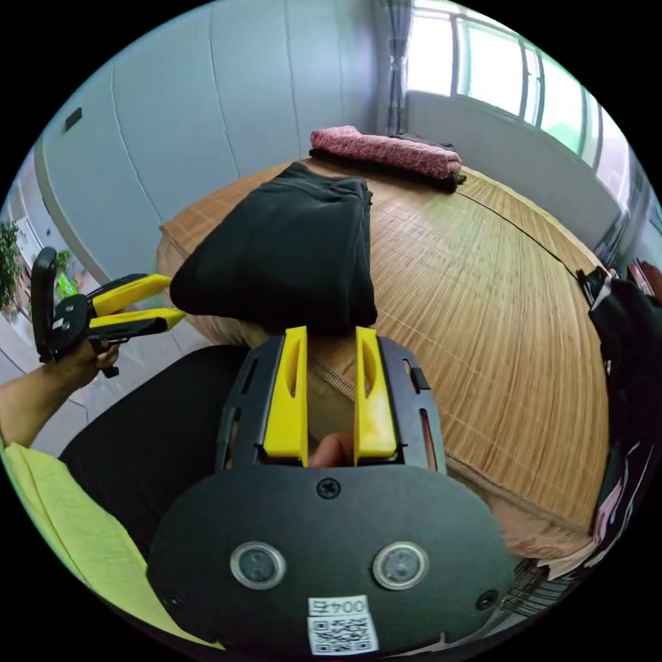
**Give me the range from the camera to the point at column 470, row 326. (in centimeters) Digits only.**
27.6

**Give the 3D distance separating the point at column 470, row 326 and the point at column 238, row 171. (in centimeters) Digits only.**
171.2

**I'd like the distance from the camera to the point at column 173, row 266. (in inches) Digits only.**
17.9

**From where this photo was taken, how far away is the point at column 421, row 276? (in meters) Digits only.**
0.335

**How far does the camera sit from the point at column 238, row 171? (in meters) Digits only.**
1.106

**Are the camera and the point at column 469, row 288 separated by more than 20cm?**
Yes.

